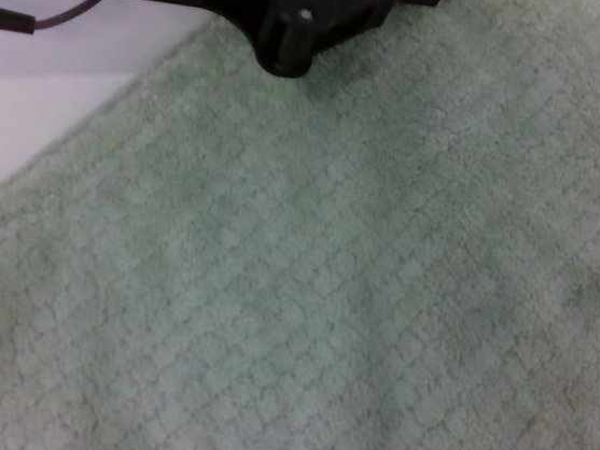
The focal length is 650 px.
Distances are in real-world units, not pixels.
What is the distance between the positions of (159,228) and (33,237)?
0.144ft

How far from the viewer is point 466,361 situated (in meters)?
0.206

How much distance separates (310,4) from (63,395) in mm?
147

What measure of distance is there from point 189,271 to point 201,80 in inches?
2.82

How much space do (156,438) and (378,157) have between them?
11.8cm

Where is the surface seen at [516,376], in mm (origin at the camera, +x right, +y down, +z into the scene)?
(68, 47, 204)

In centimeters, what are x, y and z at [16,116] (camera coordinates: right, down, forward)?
(-10.6, -4.1, 24.9)

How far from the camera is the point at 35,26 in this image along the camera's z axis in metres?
0.254

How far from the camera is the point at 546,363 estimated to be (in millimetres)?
203

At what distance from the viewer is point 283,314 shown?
21.8 cm

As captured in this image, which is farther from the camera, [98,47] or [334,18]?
[98,47]

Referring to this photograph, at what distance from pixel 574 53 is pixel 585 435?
0.127 metres

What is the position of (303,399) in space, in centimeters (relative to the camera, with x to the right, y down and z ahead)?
(0.1, 5.6, 20.9)

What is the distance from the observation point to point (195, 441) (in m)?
0.209

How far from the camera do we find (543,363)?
20.4cm

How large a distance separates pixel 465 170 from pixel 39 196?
15.0 cm

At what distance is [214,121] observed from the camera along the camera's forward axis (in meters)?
0.237

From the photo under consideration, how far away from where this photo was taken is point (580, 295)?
207mm

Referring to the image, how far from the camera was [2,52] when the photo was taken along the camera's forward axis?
25.7 centimetres
